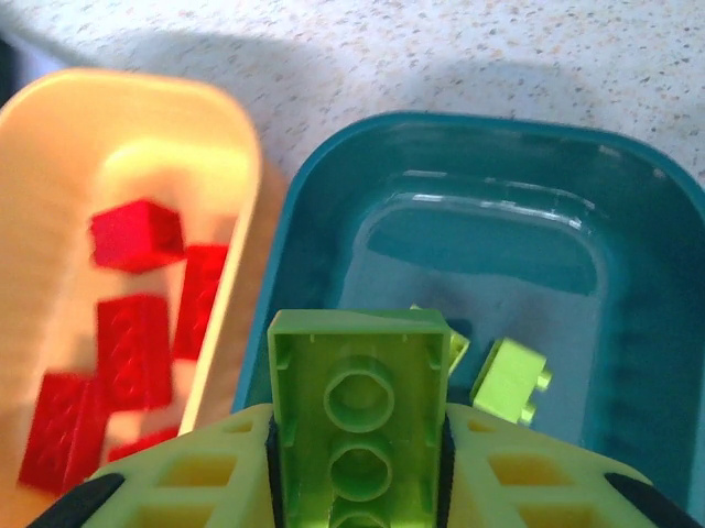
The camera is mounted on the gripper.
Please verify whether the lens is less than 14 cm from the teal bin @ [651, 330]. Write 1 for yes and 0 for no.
0
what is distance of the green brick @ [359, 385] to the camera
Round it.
8 cm
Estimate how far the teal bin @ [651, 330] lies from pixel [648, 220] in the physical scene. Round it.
5 cm
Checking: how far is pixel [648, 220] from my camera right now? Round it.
17 cm
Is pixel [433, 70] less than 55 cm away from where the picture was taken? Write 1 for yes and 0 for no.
1
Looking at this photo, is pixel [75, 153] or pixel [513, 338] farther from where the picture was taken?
Pixel [75, 153]
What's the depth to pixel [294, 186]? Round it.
18 cm
